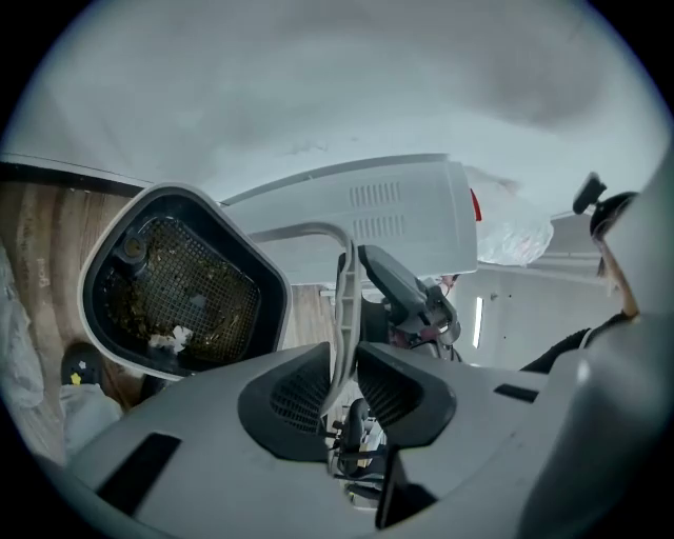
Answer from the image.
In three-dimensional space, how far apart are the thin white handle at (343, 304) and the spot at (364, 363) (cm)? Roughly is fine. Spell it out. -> four centimetres
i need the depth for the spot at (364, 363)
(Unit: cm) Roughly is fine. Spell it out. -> ten centimetres
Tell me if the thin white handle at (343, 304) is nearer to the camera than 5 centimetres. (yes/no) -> no
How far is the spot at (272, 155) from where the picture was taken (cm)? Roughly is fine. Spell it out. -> twenty-seven centimetres
